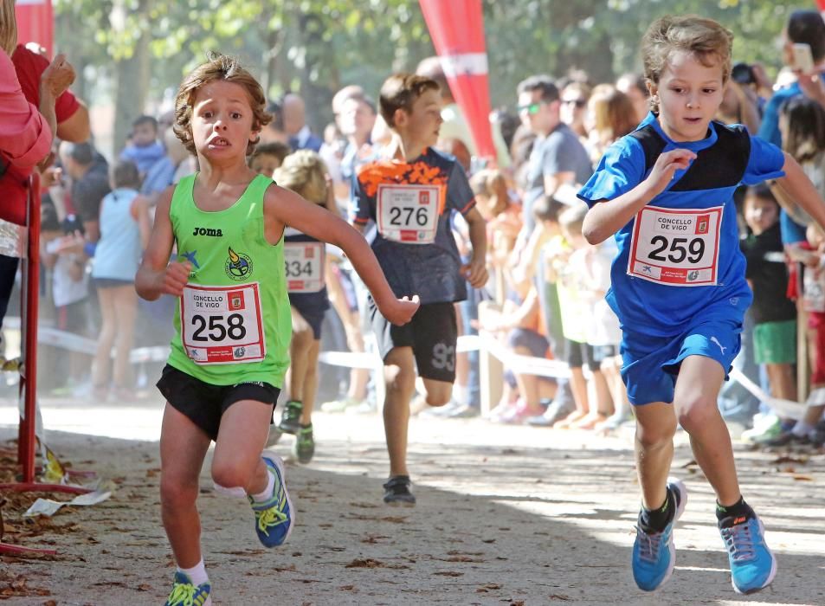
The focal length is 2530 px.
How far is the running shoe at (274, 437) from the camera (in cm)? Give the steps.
Opposite edges: (274, 423), (268, 447)
Actual size across the line of sight ≈ 15.4 cm
Size in pixels = √((274 - 268)² + (447 - 423)²) = 25 px
Depth = focal length · actual size / size in pixels = 2530 · 15.4 / 25 = 1558.5 cm
